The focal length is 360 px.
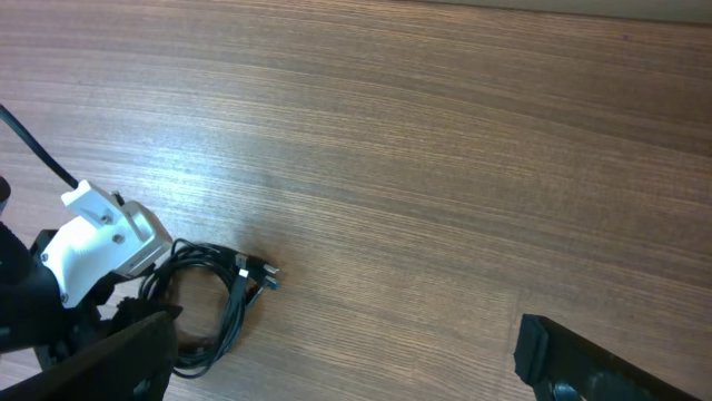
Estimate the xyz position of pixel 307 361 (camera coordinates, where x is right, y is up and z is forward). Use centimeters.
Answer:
(-4.2, -15.2, 33.9)

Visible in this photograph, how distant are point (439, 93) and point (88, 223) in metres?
0.329

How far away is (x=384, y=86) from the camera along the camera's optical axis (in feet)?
1.254

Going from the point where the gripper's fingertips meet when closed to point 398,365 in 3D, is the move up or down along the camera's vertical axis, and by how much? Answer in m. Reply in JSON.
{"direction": "down", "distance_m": 0.116}

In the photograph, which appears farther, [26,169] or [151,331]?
[26,169]

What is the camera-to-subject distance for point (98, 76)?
436mm

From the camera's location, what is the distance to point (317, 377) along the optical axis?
0.335 metres

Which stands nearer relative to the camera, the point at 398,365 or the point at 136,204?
the point at 136,204

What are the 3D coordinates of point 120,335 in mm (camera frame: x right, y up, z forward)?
(-49, -29, 76)

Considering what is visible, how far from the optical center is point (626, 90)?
0.348 meters

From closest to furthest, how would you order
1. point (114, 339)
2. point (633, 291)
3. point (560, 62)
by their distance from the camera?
point (114, 339)
point (633, 291)
point (560, 62)

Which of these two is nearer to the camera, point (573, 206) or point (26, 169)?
point (573, 206)

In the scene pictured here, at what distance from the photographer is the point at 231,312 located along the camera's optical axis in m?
0.334

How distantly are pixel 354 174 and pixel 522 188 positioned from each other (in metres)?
0.163

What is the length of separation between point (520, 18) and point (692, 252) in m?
0.274

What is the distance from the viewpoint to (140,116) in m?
0.417

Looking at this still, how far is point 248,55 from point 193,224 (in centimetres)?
20.1

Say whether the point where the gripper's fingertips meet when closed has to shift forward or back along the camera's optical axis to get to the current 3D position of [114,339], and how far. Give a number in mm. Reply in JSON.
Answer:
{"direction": "back", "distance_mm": 20}

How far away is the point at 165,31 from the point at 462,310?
0.460 metres

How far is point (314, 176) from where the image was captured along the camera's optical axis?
374 mm

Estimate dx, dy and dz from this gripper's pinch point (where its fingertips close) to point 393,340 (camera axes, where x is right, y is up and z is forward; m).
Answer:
(0.038, -0.095, 0.238)

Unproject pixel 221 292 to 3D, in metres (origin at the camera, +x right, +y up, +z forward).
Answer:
(-0.131, -0.093, 0.363)

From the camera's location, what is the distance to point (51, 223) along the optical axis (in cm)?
40.5

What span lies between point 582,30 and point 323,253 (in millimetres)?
347

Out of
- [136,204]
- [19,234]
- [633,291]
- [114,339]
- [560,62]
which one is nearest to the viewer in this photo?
[114,339]

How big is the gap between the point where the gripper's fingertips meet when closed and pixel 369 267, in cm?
25.6

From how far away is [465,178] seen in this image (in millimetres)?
352
